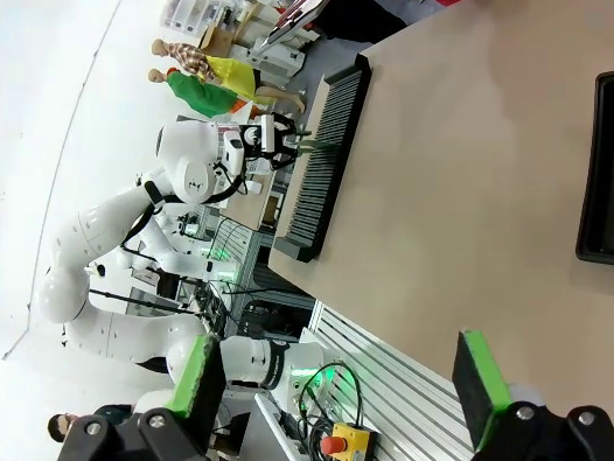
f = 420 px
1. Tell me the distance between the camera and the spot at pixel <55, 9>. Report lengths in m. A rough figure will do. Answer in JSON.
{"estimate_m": 4.1}
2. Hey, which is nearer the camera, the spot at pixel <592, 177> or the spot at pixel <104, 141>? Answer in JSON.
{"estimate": "spot at pixel <592, 177>"}
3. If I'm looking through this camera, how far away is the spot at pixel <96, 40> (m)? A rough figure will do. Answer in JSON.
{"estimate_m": 4.4}
